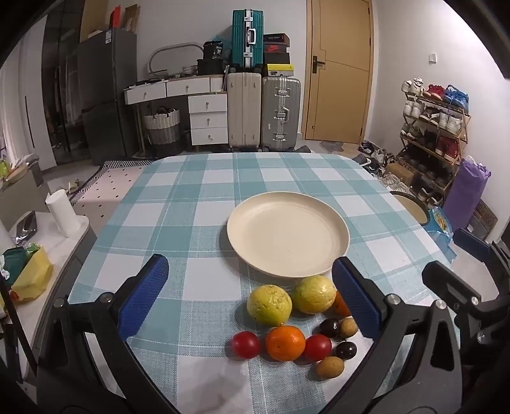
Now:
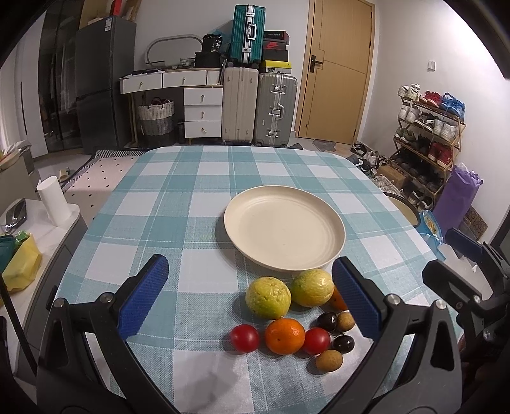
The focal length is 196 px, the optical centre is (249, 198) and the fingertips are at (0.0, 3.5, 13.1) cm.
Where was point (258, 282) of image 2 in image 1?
[258, 290]
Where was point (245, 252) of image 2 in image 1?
[247, 260]
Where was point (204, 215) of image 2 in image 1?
[208, 224]
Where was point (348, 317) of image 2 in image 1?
[351, 323]
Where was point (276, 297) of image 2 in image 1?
[275, 305]
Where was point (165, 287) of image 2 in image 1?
[170, 294]
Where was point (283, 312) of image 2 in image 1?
[283, 320]
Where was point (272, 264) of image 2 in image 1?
[274, 271]
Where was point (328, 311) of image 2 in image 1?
[331, 318]
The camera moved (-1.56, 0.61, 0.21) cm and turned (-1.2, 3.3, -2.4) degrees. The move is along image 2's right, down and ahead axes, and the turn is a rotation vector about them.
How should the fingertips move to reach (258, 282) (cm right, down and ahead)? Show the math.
Same point in image 1: (258, 290)
Lens distortion: small
Corrected for the turn = (258, 290) rotated by (1.2, -3.3, 2.4) degrees = (243, 285)
Parallax in x = 243 - 258 = -15 px
Pixels from centre = 243 - 249 = -6 px
Depth = (focal length × move right - pixels from centre × move ahead) / parallax = (196 × (-1.56) - (-6) × 0.21) / (-15) = (-305.76 - (-1.26)) / (-15) = -304.5 / (-15) = 20.3 cm
Right of the camera ≈ 1.0 cm
Down from the camera ≈ 9.4 cm
Offset = (right, down, depth) - fingertips = (1.0, 9.4, 20.3) - (0.0, 3.5, 13.1) = (1.0, 5.9, 7.2) cm
Would the fingertips close on that exact spot? no
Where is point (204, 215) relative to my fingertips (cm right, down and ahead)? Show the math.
Same point in image 1: (208, 224)
Lens distortion: small
Corrected for the turn = (208, 224) rotated by (1.2, -3.3, 2.4) degrees = (195, 218)
Parallax in x = 195 - 204 = -9 px, too small to triangulate
Estimated depth ≈ 36.2 cm
Right of the camera ≈ -8.5 cm
Down from the camera ≈ 3.2 cm
Offset = (right, down, depth) - fingertips = (-8.5, 3.2, 36.2) - (0.0, 3.5, 13.1) = (-8.5, -0.3, 23.1) cm
Would the fingertips close on that exact spot? no
